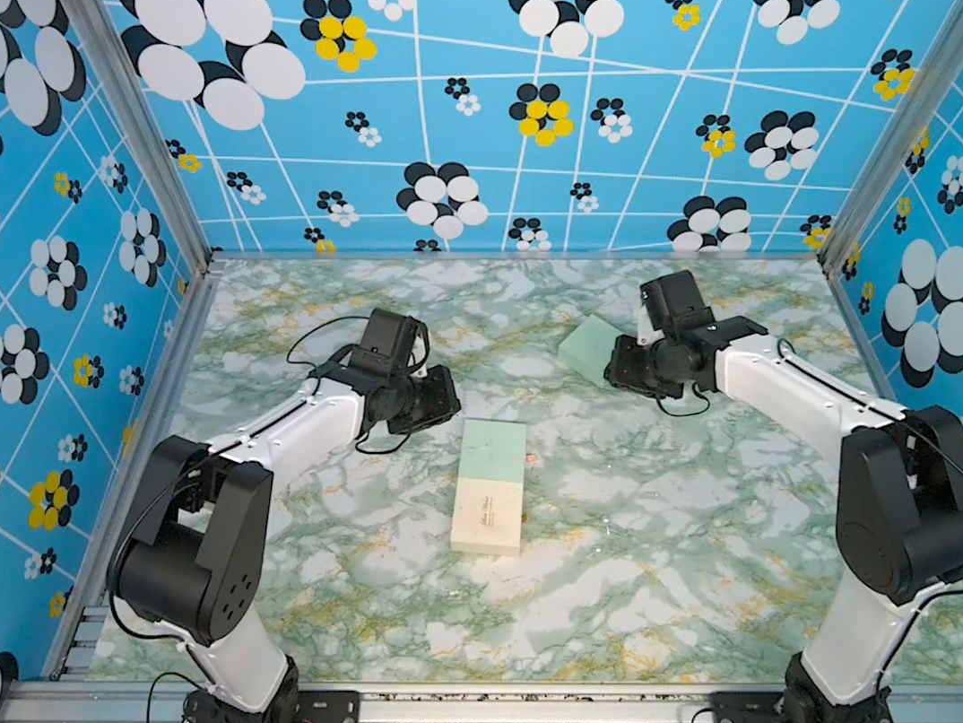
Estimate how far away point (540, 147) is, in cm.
109.5
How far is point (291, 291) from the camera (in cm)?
117.6
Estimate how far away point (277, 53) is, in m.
0.967
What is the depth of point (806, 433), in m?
0.577
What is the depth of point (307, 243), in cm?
124.0
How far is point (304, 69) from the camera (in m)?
0.992
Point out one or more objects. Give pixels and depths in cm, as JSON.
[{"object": "cream drawer jewelry box", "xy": [487, 518], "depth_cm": 88.1}]
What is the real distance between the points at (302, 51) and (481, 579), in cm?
78.0
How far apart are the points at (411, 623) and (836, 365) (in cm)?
77.4
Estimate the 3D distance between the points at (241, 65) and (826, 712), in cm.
108.2
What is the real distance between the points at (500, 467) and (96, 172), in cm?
71.7
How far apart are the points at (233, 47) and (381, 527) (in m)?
0.717
